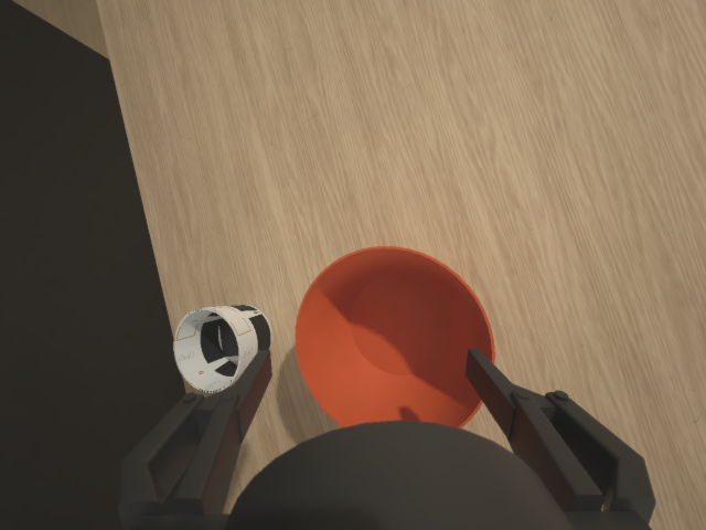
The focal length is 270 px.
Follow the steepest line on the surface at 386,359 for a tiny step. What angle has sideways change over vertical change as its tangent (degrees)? 90
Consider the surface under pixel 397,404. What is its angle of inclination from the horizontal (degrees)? 68
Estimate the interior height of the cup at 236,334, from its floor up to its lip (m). 0.048
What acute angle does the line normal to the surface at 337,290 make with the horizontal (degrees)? 21
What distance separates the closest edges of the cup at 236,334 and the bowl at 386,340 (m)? 0.065
